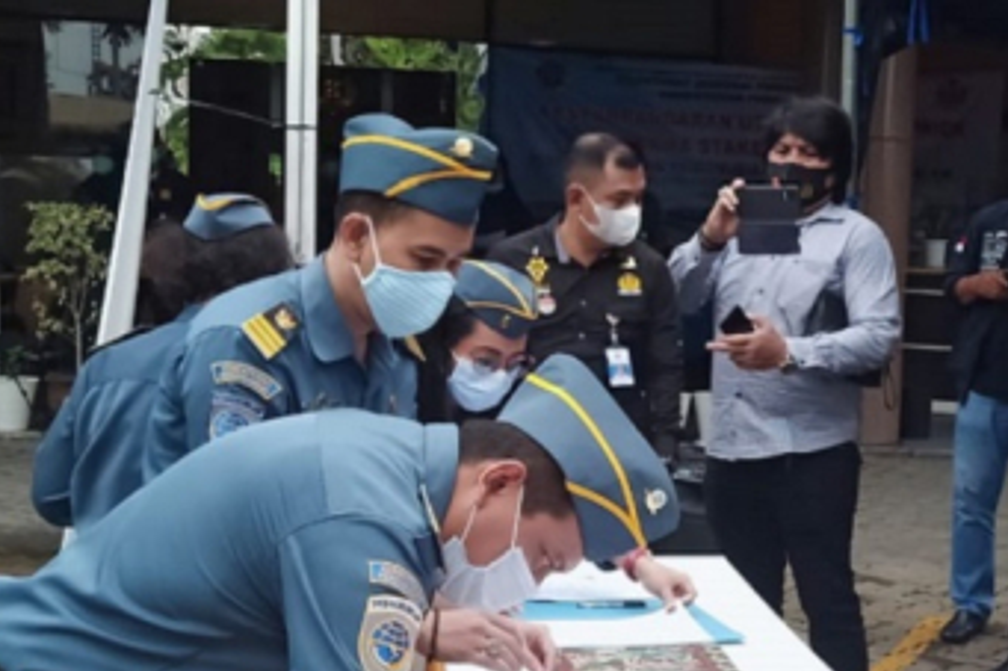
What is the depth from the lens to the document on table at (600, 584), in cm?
396.6
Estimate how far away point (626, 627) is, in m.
3.582
